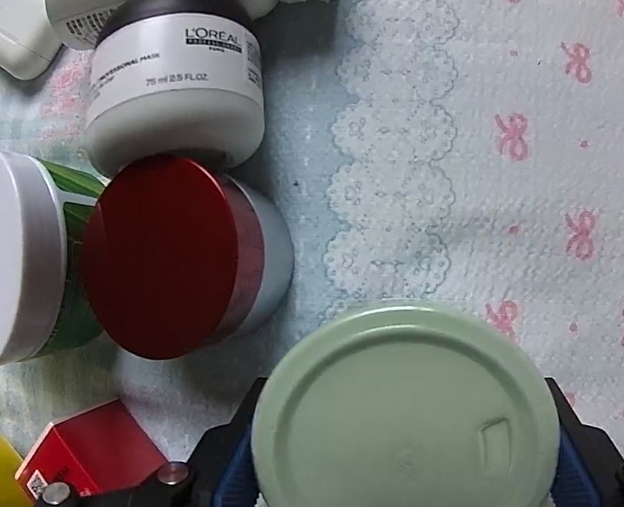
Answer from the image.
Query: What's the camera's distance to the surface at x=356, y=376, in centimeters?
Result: roughly 9 cm
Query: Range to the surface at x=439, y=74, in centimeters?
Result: roughly 13 cm
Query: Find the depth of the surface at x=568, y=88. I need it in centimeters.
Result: roughly 12 cm
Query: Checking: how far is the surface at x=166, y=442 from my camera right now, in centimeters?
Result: roughly 14 cm
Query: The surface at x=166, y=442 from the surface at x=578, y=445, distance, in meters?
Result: roughly 0.13 m
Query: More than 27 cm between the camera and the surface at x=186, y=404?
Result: no
